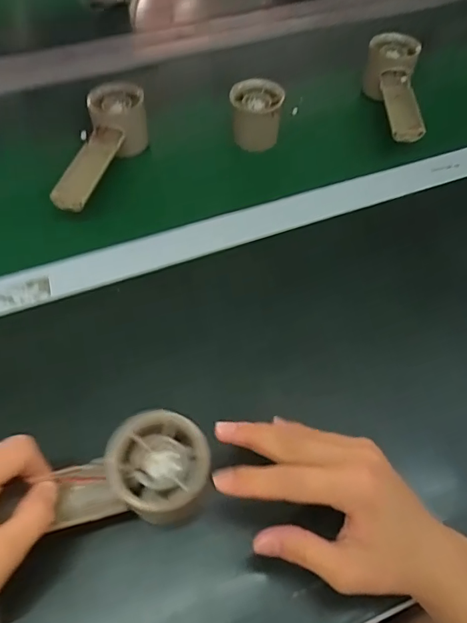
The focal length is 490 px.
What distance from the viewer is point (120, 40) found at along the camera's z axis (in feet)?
2.180

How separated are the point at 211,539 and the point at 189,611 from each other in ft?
0.133

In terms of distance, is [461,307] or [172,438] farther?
[461,307]

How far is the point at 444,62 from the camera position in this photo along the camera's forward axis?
2.396 feet

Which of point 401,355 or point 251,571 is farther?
point 401,355

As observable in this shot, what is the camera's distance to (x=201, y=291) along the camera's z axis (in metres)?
0.436

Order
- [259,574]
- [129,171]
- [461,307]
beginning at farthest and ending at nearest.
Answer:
[129,171] → [461,307] → [259,574]

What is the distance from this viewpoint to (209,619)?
11.37 inches

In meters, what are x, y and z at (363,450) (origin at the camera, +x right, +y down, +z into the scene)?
(0.074, 0.078, 0.277)

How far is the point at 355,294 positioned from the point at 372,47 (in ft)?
1.080

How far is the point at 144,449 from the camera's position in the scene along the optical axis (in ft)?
0.981

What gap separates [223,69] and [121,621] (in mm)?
647

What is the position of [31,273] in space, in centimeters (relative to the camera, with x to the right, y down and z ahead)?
(-18.1, -3.4, 43.8)

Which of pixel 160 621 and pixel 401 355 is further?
pixel 401 355

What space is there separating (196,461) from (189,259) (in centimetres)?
20.6

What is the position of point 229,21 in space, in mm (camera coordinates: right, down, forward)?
(-5, -427, 720)

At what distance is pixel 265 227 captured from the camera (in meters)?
0.457

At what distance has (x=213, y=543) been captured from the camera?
307mm

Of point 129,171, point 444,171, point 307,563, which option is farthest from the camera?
point 129,171

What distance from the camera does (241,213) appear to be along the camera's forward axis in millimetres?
486

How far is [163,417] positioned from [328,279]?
20.8 cm

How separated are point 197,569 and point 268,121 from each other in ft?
1.382

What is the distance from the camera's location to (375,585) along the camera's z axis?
10.42 inches
